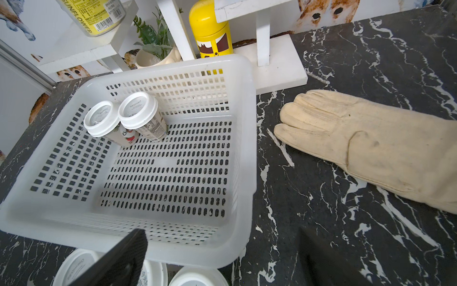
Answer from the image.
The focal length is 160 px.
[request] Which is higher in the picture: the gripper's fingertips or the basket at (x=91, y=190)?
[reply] the basket at (x=91, y=190)
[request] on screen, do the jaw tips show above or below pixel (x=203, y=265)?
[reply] above
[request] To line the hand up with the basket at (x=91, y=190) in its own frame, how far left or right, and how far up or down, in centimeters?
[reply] left 25.5 cm; down 12.5 cm
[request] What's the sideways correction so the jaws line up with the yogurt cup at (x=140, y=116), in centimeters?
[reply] left 14.0 cm
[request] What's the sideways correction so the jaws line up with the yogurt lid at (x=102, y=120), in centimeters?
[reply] left 21.3 cm
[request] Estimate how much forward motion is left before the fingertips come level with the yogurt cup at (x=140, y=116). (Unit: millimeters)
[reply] around 200 mm
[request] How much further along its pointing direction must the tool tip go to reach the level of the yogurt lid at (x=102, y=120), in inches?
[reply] around 8.1 in
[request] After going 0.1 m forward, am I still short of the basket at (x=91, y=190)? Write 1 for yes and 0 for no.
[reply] 1
